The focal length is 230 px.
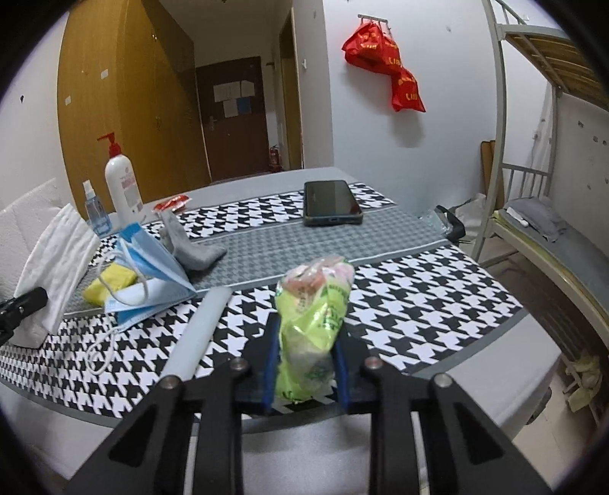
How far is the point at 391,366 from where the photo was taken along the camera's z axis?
0.236ft

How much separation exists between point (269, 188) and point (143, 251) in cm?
33.3

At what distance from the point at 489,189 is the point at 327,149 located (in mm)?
985

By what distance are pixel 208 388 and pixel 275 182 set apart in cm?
46.2

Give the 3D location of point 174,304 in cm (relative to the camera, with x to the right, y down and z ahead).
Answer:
(-12.1, 4.2, 19.0)

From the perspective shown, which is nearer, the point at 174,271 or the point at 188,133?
the point at 174,271

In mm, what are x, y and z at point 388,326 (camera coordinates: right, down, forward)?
(61, 49, 157)

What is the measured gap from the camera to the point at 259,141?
339.9 cm

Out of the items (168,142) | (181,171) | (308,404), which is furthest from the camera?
(181,171)

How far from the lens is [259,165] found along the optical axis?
3635 millimetres

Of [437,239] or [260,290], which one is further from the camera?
[437,239]

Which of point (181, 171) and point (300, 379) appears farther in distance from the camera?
point (181, 171)

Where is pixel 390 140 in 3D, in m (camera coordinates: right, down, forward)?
(0.537, -0.741, 1.253)

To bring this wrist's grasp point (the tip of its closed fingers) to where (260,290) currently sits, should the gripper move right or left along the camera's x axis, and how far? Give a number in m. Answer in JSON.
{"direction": "left", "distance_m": 0.040}

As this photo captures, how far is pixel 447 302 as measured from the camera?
168 mm

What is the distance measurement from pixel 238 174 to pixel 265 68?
1.886 m

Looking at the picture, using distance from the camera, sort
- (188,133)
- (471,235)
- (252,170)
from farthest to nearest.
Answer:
(252,170) > (188,133) > (471,235)

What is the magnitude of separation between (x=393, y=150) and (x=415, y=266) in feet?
4.472

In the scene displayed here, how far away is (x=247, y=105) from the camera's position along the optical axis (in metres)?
3.019

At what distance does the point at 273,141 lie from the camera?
11.339 ft

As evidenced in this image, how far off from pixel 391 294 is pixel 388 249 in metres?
0.069

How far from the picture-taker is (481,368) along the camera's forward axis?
0.112 metres

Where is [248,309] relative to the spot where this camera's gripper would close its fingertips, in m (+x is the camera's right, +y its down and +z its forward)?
(-0.046, 0.004, 0.053)

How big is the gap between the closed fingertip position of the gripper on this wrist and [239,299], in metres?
0.086

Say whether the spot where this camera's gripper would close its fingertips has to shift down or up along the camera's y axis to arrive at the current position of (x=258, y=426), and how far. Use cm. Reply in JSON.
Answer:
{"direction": "down", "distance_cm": 5.7}

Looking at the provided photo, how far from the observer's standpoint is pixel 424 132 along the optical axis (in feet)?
4.098

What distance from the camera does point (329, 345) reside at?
0.294ft
